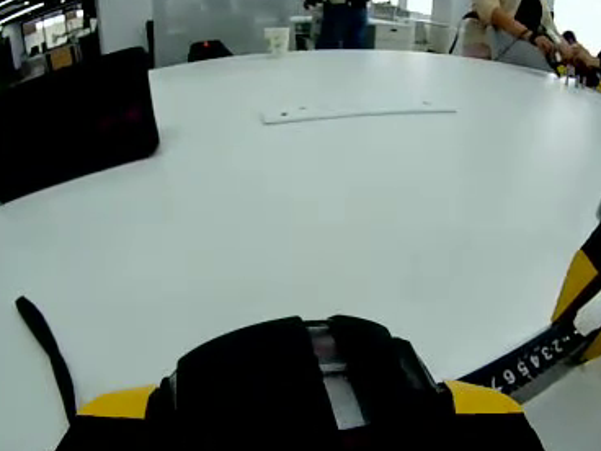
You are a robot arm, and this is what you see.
Along the viewing direction, how far away is the spot at (365, 265)?
It's roughly 22.7 centimeters from the lens.
Need depth of the spot at (115, 38) from the camera.
Around 375.7 centimeters.
Measure how far the spot at (472, 192) and the spot at (547, 392) are from each other.
~20.6 centimeters
Note to self: check how much farther the spot at (51, 51) is from the camera than the spot at (255, 141).
350.0 centimeters more distance.
Tell me if the spot at (547, 392) is beyond 6 centimeters from the camera. Answer yes or no.
yes
Give me the depth of the spot at (472, 192).
29.9 centimeters, roughly.
How far away from the viewer does the spot at (431, 172) sit?
Close to 32.8 centimeters.
